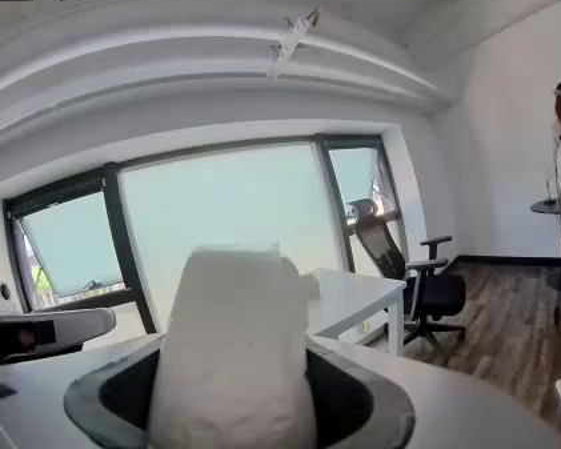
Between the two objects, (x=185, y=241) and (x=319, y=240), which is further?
(x=319, y=240)

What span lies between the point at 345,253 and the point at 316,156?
2.835ft

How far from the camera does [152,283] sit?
1132 millimetres

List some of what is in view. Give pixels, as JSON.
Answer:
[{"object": "packet", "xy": [235, 359]}]

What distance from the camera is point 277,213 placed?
1587mm

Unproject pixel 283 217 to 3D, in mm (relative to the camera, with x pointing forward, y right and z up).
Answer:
(1604, 22, 53)

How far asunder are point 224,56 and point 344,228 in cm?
147.5

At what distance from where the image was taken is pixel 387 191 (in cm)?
216.6

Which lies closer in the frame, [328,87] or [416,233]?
[328,87]

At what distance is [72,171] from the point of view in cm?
83.6

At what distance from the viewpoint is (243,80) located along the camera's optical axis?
42.36 inches

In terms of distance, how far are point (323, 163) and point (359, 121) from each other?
45.5 cm

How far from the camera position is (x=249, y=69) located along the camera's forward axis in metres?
0.984

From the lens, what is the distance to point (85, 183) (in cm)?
92.1

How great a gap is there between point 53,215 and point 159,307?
1.038 m

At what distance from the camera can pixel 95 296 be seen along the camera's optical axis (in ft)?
2.886

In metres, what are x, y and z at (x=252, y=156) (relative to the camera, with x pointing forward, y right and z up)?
(1.534, -0.205, 0.533)

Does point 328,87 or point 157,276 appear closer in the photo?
point 157,276
